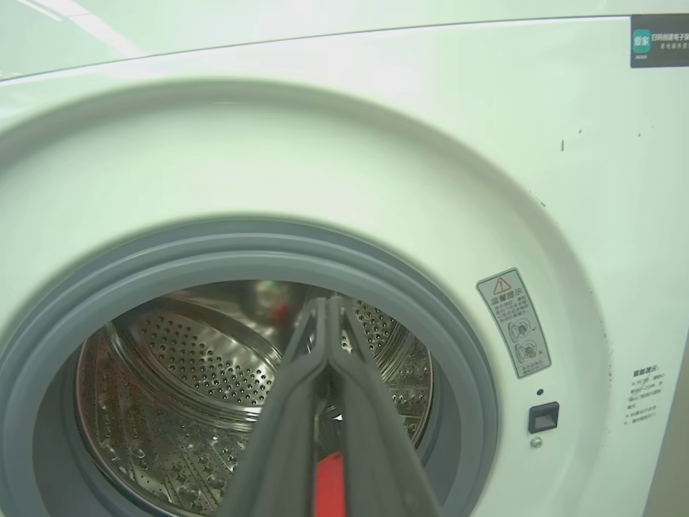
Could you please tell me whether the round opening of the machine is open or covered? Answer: The round opening is open, so the inside is visible.
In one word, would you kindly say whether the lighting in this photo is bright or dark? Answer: Bright
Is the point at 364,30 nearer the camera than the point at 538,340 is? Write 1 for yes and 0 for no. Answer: 1
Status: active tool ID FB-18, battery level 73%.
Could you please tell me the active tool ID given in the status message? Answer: The active tool ID is FB-18.
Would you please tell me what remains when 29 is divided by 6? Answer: A remainder of 5
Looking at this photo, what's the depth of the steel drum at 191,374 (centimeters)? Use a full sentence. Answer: In this image, the depth of the steel drum at 191,374 is roughly 57.3 centimetres.
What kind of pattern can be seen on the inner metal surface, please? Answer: Rows of small holes
